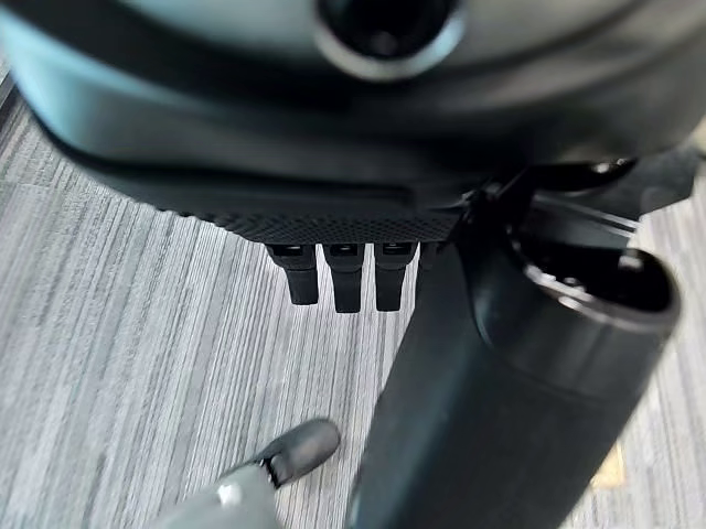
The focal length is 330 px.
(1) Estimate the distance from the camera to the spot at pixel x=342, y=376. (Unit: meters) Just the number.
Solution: 0.608
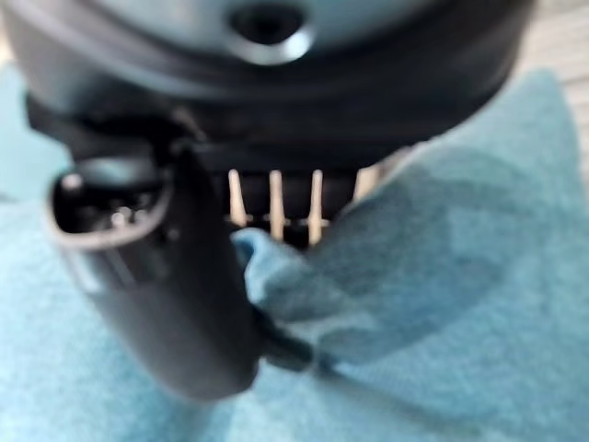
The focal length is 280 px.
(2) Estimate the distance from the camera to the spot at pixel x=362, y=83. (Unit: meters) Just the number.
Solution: 0.048
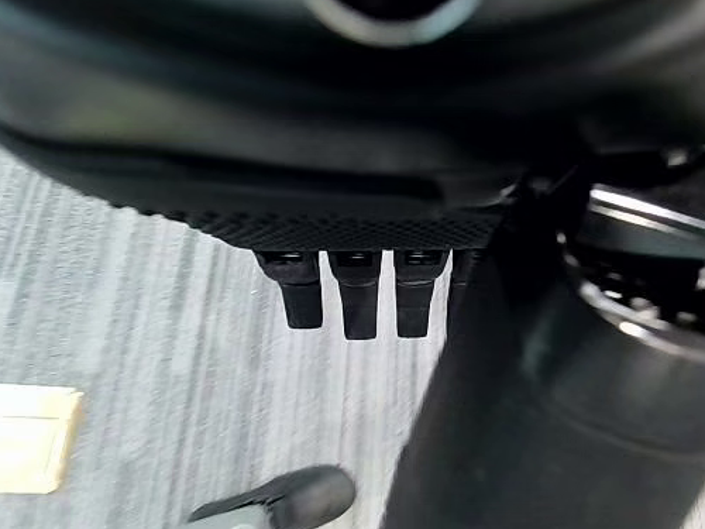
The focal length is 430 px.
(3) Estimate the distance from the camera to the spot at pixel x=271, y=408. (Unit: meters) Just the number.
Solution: 0.584
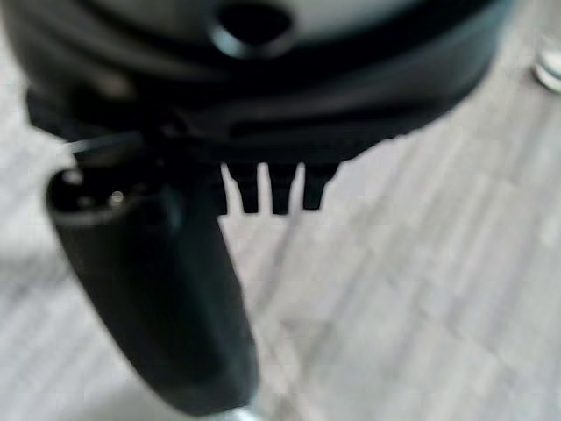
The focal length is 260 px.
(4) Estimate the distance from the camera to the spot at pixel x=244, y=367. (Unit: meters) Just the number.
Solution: 0.082
